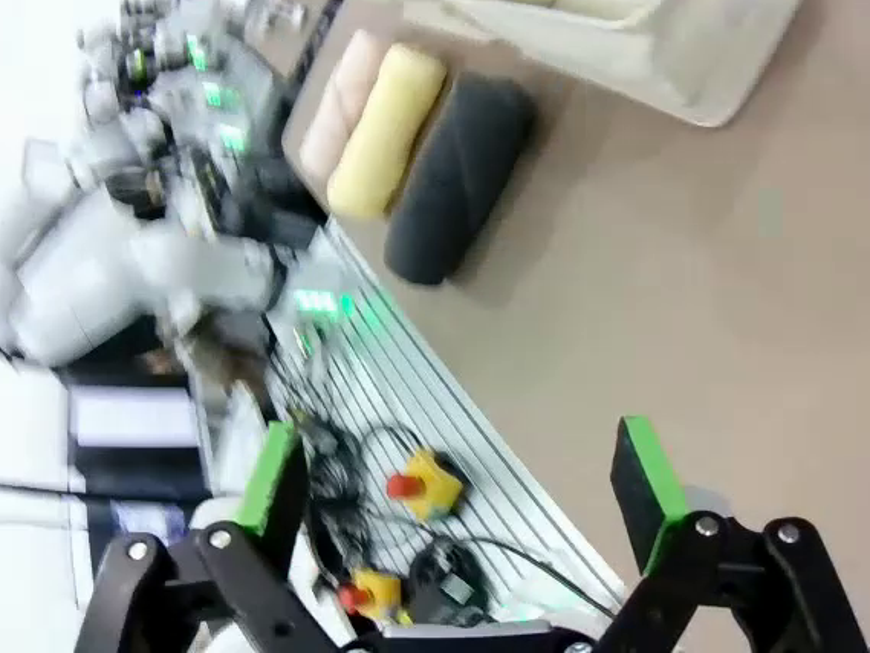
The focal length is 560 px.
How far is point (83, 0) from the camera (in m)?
3.291
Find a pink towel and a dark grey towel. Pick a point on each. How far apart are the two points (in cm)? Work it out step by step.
Pink towel: at (353, 75), depth ≈ 74.8 cm
Dark grey towel: at (476, 139), depth ≈ 49.4 cm
Offset in the image plane ≈ 24.5 cm
Depth offset = 74.8 - 49.4 = 25.4 cm
Distance = sqrt(offset in the image plane^2 + depth offset^2) = sqrt(24.5^2 + 25.4^2) = 35.3 cm
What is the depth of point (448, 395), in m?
0.792
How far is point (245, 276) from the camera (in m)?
0.949
